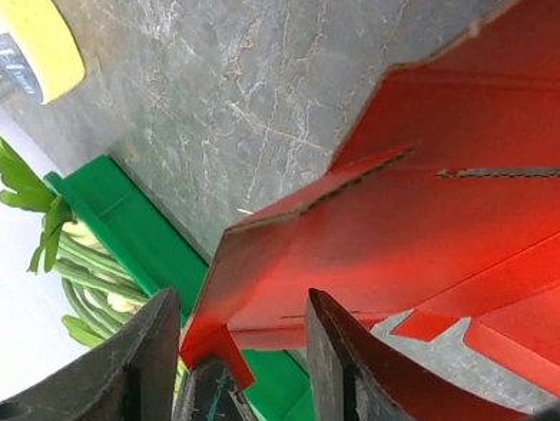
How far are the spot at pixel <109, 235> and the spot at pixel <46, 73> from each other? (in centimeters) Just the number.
15.0

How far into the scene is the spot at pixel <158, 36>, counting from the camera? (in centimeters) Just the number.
32.6

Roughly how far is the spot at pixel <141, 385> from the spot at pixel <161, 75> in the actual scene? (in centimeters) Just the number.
28.8

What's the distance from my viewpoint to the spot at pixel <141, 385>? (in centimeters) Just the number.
9.3

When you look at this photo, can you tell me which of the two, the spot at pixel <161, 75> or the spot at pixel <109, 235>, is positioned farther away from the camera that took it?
spot at pixel <109, 235>

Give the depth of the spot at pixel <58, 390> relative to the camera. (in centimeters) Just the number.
8.2

